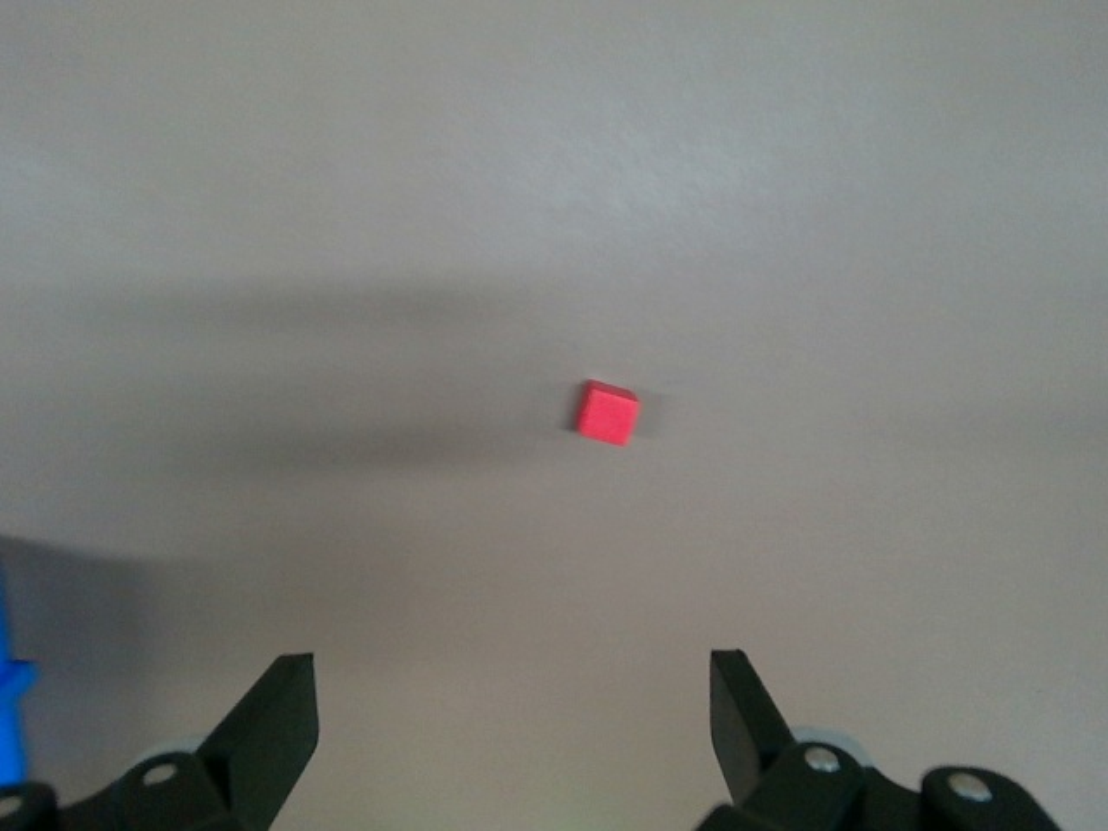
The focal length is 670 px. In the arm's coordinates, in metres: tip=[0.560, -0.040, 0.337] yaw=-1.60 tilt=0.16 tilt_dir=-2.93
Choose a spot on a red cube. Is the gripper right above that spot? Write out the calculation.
Red cube: at (610, 407)
Where the gripper would land: (521, 373)
Offset right in the picture ~ 0.063 m
Offset up in the picture ~ -0.019 m
Picture right, in the arm's axes = (cos(yaw), sin(yaw)) = (cos(-1.60), sin(-1.60)) = (-0.029, -1.000)
Picture up, in the arm's axes = (-sin(yaw), cos(yaw)) = (1.000, -0.029)
Move = offset right * picture right + offset up * picture up = 0.063 * (-0.029, -1.000) + (-0.019) * (1.000, -0.029) = (-0.021, -0.062) m
New position = tip + move = (0.560, -0.040) + (-0.021, -0.062) = (0.539, -0.102) m
Length of the move = sqrt((-0.021)**2 + (-0.062)**2) = 0.065 m
Lined up (within 0.02 m)? 0.065 >= 0.02, so no
